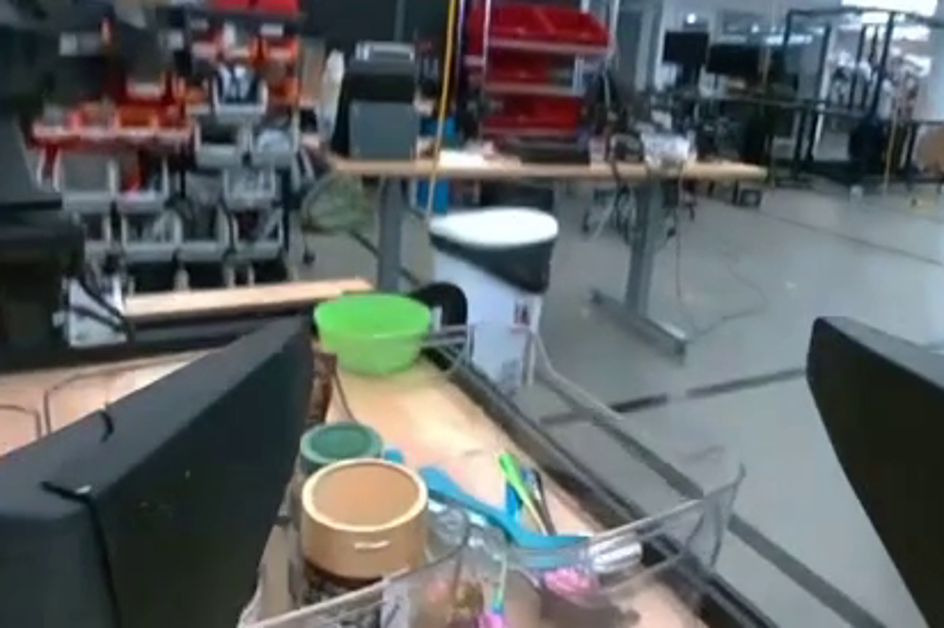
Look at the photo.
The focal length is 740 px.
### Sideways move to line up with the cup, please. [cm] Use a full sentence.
The lateral offset of the cup from the gripper fingertips is 6.9 centimeters to the left.

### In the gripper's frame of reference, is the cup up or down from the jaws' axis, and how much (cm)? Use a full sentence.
In the eye-in-hand camera, the up/down gap between the gripper's aim and the cup is 18.8 centimeters down.

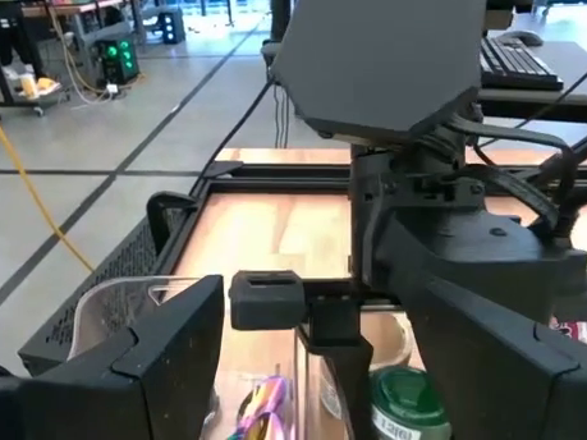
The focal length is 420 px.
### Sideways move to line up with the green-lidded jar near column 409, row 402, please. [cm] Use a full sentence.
The lateral offset of the green-lidded jar near column 409, row 402 from the gripper fingertips is 5.6 centimeters to the right.

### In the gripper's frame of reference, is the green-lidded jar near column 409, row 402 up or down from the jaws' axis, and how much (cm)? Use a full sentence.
In the eye-in-hand camera, the up/down gap between the gripper's aim and the green-lidded jar near column 409, row 402 is 10.0 centimeters down.

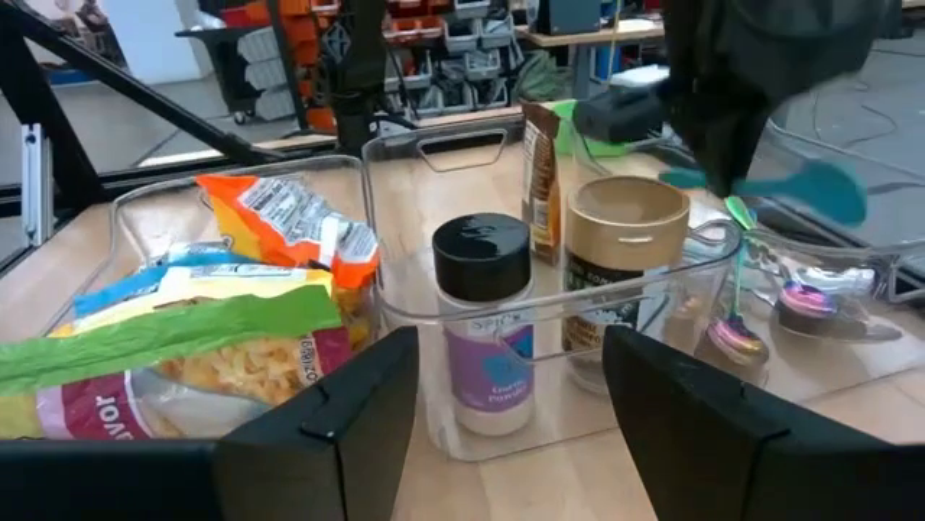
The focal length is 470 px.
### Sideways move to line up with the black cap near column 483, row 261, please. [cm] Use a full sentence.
The lateral offset of the black cap near column 483, row 261 from the gripper fingertips is 0.3 centimeters to the left.

